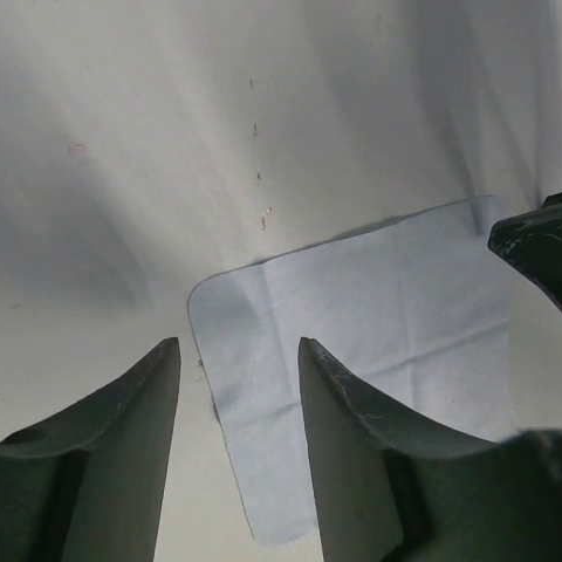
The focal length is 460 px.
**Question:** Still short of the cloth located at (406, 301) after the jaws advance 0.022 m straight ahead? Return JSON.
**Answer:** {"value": true}

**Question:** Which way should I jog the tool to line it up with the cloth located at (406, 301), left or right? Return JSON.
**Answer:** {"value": "right"}

